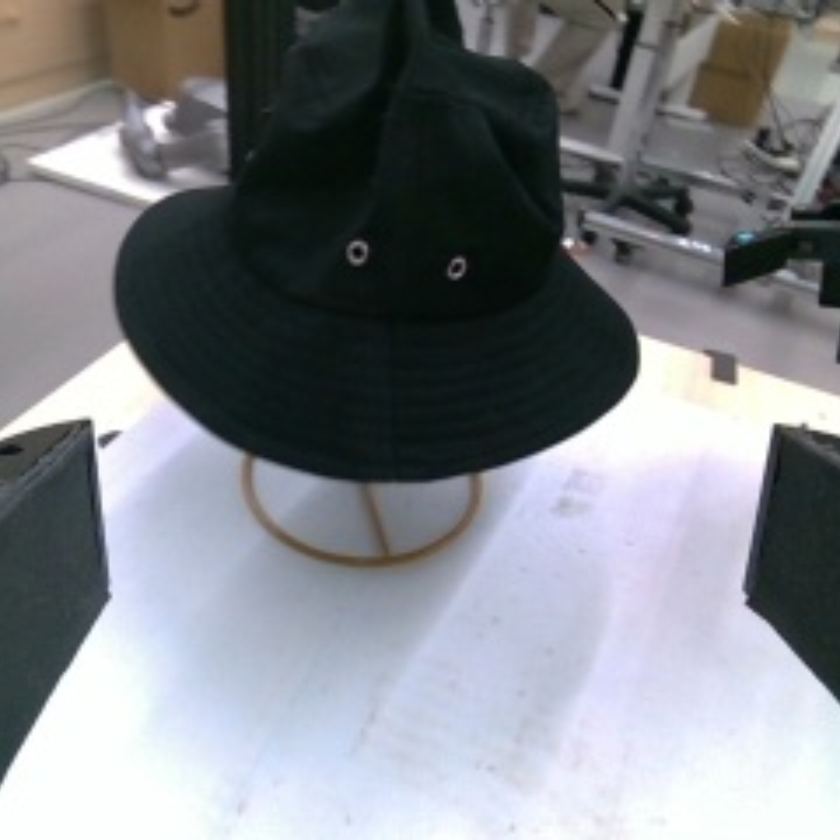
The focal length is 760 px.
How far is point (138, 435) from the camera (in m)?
0.53
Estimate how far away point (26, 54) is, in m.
2.71
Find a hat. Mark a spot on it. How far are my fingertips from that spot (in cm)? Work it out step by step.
Where the fingertips would meet: pixel (414, 469), depth ≈ 11.4 cm
Hat: pixel (379, 264), depth ≈ 30.4 cm
Forward = object depth - fingertip depth = 30.4 - 11.4 = 19.0 cm
Right of the fingertips ≈ 0.2 cm
Down from the fingertips ≈ -6.9 cm
Straight-line distance = √(forward² + right² + down²) = √(19.0² + 0.2² + (-6.9)²) = 20.2 cm
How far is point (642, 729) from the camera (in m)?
0.38
